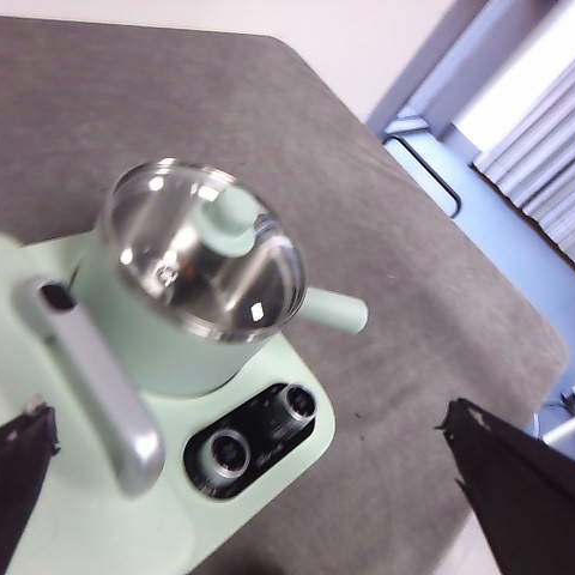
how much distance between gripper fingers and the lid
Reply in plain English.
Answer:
26.1 cm, roughly.
